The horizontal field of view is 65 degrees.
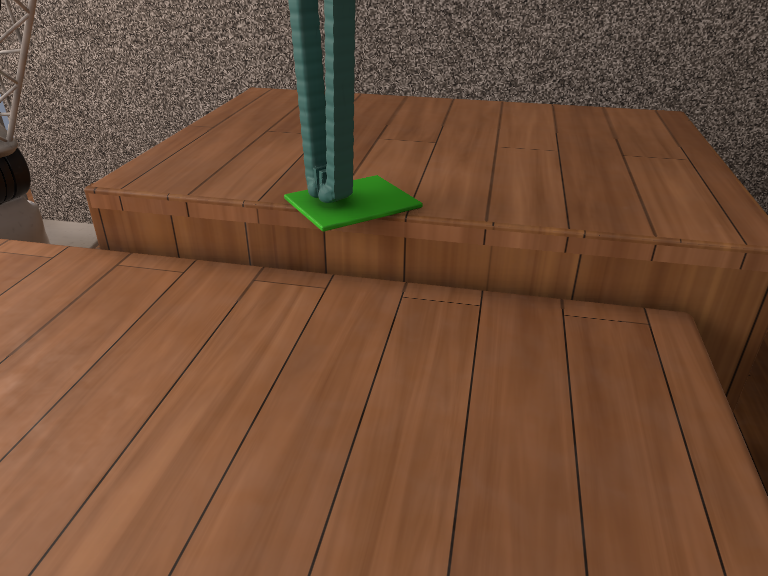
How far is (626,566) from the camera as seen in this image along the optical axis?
499mm

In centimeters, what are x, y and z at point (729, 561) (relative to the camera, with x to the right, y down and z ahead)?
(28.6, 22.6, 50.3)

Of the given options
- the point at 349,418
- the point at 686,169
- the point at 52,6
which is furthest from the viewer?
the point at 52,6

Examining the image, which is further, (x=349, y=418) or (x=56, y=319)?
(x=56, y=319)

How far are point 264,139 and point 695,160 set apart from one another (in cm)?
76.7

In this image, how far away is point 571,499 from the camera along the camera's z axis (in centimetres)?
55.6

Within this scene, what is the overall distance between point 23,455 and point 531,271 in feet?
2.104

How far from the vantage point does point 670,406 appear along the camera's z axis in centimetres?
66.4

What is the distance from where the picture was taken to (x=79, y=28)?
226.2cm

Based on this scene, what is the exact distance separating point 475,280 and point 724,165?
51.0 centimetres

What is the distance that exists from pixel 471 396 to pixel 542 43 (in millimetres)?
1645

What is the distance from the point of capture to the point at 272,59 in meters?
2.178

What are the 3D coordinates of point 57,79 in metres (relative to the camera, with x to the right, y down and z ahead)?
(-1.281, -0.818, 2.386)

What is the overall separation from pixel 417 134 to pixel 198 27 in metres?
1.395

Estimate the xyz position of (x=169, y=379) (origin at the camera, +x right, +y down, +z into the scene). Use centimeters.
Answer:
(-24.6, 10.5, 69.7)

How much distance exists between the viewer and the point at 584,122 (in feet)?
4.077

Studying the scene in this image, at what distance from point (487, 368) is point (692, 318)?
0.313 m

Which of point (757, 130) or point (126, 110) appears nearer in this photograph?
point (757, 130)

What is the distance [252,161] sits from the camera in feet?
3.384

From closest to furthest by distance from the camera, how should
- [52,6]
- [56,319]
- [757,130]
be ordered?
[56,319], [757,130], [52,6]

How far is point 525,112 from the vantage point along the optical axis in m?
1.305

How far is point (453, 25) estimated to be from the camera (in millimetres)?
2003

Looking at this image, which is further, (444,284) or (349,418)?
(444,284)
